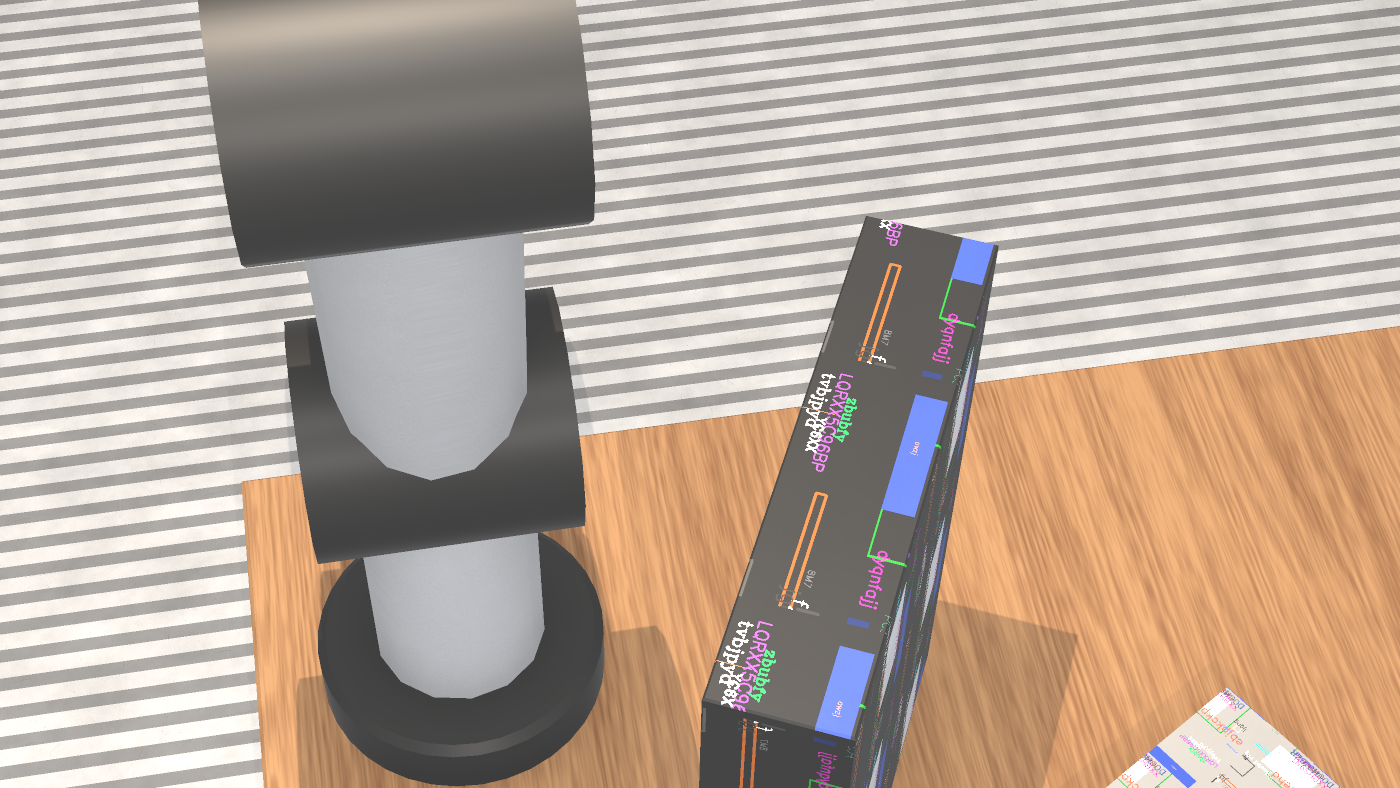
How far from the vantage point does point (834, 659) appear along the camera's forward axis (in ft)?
2.54

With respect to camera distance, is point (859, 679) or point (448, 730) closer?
point (859, 679)

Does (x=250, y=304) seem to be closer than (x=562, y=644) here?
No

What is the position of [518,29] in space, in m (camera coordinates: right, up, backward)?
(-0.054, 0.108, -0.690)

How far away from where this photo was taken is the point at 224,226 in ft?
7.42

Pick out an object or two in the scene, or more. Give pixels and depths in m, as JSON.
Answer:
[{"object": "box", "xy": [854, 527], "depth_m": 0.808}]

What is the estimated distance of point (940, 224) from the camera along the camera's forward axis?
2276mm

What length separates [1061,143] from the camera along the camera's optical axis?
2346 mm

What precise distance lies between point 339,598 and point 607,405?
104.4 centimetres

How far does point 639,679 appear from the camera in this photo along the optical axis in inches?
43.80

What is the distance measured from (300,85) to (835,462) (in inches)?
9.68

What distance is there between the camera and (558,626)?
1.09 meters

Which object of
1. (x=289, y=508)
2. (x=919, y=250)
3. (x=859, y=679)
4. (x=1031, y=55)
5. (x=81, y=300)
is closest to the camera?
(x=859, y=679)

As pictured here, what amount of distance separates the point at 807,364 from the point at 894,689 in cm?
126.7

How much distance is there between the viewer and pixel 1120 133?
235.6 centimetres

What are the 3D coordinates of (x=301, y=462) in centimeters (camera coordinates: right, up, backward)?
(-15.5, -2.7, -91.0)

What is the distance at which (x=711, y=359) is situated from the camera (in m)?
2.17

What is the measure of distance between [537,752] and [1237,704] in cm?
32.4
